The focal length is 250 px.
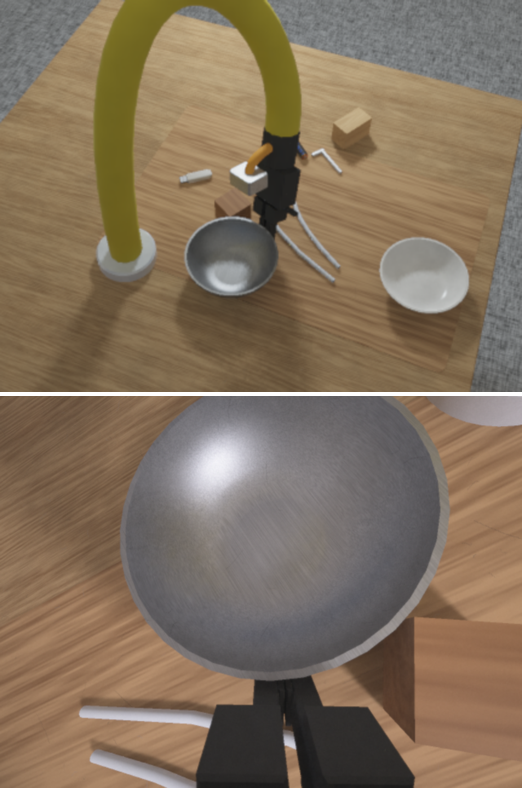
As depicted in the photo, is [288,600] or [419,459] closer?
[419,459]

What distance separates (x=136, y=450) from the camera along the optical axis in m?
0.185

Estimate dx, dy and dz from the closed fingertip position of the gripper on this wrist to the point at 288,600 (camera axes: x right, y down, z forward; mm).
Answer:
(5, -37, 6)

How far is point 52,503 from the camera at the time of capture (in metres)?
0.194

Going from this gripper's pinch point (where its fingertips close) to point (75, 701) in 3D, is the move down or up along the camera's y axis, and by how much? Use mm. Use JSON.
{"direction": "down", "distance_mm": 28}

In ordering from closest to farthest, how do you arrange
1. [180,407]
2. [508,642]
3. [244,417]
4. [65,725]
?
[508,642] < [244,417] < [65,725] < [180,407]

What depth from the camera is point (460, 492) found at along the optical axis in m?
0.131

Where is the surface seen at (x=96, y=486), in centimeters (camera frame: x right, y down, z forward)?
(-12.3, -7.9, 18.7)

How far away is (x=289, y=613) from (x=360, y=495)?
2.79 inches

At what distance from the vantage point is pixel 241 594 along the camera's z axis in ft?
0.467

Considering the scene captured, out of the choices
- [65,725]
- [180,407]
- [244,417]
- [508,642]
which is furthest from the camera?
[180,407]

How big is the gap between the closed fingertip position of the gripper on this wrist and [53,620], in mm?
162

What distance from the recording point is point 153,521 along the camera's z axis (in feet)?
0.436

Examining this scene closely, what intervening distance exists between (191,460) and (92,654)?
13.6cm

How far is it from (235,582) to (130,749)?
0.375 feet

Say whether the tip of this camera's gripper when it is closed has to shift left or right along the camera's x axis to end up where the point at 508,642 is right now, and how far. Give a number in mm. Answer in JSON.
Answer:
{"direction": "right", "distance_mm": 71}

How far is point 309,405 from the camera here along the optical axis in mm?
124

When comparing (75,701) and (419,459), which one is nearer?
(419,459)

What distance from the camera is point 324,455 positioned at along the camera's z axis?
0.135 m

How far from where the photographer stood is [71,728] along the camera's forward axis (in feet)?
0.512

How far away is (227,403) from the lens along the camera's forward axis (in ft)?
0.413

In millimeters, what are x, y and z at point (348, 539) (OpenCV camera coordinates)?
(47, -28, 133)

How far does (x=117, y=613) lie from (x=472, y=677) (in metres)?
0.183

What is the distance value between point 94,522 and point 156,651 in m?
0.108

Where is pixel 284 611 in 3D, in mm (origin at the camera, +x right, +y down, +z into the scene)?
(12, 11, 133)

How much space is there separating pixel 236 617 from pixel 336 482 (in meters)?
0.092

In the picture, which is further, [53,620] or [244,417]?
[53,620]
